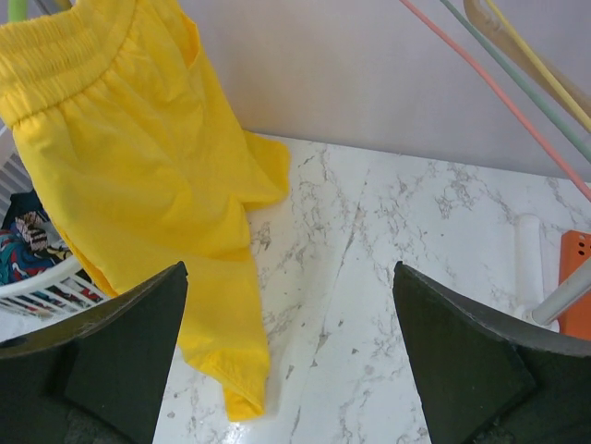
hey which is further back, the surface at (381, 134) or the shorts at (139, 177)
surface at (381, 134)
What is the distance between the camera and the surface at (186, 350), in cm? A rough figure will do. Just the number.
39
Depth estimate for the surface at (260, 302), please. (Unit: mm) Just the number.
578
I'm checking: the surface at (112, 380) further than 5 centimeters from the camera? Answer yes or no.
Yes
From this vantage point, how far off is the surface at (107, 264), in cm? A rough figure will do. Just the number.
28
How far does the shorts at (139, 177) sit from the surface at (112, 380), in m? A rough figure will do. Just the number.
0.25
